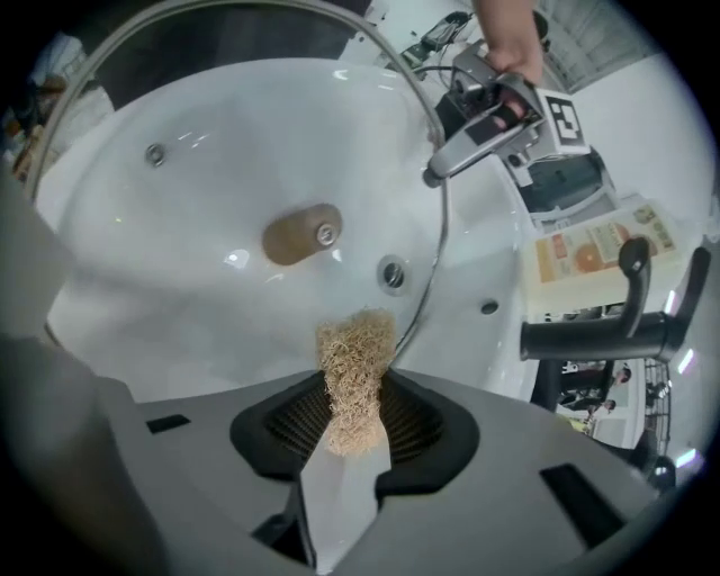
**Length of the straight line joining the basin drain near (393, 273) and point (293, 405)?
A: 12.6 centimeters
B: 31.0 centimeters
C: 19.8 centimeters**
C: 19.8 centimeters

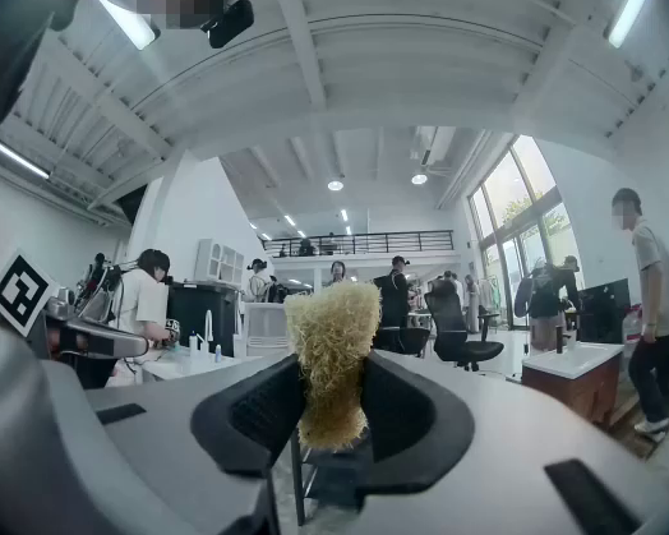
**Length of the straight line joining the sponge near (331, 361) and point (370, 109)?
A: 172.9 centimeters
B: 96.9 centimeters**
A: 172.9 centimeters

